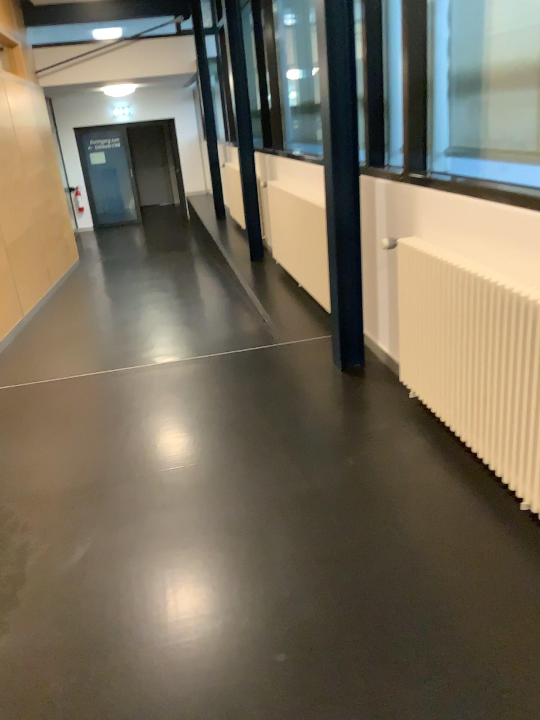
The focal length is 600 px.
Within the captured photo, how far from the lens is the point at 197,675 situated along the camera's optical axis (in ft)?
5.47

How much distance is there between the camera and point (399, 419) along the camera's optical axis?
288 centimetres

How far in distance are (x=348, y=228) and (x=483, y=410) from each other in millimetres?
1390

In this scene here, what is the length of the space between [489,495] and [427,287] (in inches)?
36.8

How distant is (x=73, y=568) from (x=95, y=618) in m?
0.28

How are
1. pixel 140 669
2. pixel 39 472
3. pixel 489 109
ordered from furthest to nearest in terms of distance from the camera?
pixel 39 472, pixel 489 109, pixel 140 669

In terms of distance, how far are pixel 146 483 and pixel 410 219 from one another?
5.85 ft

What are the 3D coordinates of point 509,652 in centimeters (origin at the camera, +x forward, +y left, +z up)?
(163, -66, -82)

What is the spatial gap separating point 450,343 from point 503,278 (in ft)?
1.70

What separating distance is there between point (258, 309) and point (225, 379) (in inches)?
47.4

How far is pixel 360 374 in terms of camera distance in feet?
11.2

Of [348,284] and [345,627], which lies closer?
[345,627]

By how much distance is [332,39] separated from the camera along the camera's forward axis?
2939 mm

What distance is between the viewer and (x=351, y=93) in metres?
3.13

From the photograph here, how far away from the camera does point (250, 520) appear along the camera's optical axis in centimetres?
228

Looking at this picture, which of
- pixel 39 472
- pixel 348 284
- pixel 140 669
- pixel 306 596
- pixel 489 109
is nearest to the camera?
pixel 140 669

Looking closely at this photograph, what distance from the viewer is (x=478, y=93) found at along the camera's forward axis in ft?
8.65

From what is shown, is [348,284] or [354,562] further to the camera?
[348,284]

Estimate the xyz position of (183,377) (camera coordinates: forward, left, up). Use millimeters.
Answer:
(3615, 522, -150)

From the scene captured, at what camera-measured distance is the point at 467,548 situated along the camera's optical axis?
2.02 m

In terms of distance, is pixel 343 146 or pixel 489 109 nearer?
pixel 489 109

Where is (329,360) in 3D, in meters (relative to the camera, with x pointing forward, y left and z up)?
(3.66, -0.37, -0.05)

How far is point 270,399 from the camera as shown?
10.6 ft
